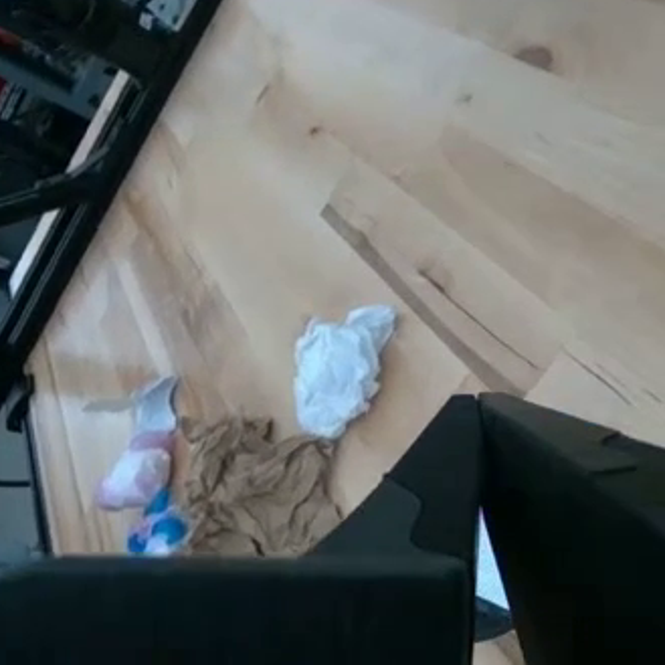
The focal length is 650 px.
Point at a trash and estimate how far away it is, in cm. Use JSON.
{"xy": [336, 352], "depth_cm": 32.4}
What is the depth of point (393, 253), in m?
0.35
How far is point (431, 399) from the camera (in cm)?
30.7
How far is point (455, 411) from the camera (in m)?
0.10
